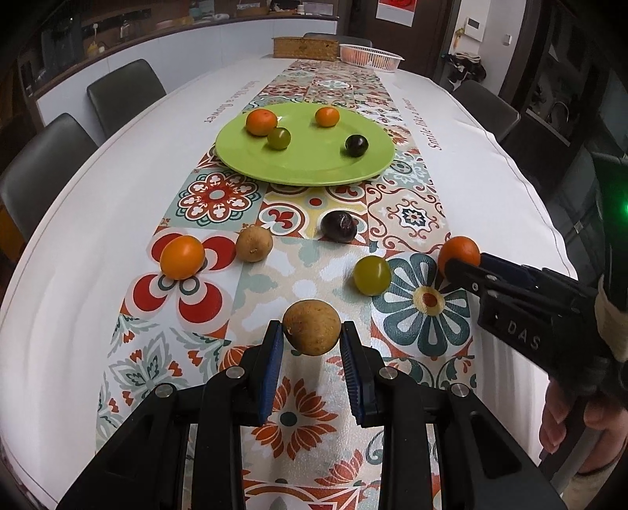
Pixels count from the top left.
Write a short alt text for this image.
Black grippers picking up small round fruits from a table with a colourful tile-patterned runner.
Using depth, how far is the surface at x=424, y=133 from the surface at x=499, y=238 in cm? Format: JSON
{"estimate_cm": 23.9}
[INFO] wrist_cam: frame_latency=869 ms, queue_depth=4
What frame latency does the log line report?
869 ms
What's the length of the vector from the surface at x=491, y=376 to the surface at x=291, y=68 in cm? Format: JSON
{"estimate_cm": 85.9}
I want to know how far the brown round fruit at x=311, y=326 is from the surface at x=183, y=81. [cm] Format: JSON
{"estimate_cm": 162.4}
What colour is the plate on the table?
The plate is bright green.
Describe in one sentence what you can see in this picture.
Two black gripper jaws hold a round brown item over a table with a patterned runner, where more small round fruits lie around and on a plate, while a hand works another black gripper on the right.
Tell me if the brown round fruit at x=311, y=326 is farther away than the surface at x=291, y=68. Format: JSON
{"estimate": false}
